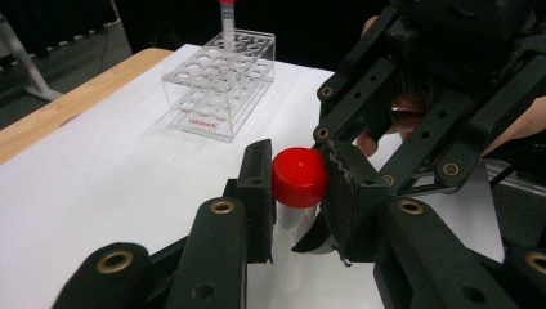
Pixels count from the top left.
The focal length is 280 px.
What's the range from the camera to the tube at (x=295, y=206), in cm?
roughly 8.6 cm
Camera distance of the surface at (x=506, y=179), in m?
roughly 1.136 m
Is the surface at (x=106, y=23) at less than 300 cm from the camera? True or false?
true
